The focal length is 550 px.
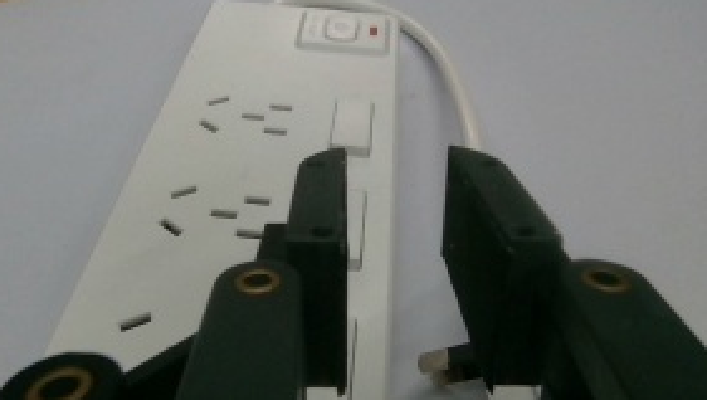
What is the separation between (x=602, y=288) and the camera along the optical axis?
0.07 m

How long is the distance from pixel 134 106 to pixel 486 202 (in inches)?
7.45

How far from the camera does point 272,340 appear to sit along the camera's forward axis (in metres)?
0.06

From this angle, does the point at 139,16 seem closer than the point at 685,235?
No

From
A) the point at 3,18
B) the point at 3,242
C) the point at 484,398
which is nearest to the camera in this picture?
the point at 484,398

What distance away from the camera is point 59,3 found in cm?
27.6

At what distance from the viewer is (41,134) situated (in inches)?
8.56

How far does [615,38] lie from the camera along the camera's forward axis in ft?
0.93

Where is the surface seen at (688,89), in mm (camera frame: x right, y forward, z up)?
(160, 261, 53)

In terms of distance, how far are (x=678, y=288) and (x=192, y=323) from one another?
0.521ft

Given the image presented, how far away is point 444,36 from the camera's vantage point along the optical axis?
10.91 inches

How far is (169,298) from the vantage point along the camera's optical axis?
147mm

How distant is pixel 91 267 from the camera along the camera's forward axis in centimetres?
15.2

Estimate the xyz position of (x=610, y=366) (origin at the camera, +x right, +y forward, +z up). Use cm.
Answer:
(2.7, 5.8, -1.7)

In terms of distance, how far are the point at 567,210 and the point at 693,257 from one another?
4.5 centimetres

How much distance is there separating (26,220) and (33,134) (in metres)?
0.04

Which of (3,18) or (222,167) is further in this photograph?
(3,18)

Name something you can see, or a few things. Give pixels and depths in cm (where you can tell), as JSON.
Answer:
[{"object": "power strip", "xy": [262, 192], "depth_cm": 17.3}, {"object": "white cable", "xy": [446, 69]}]
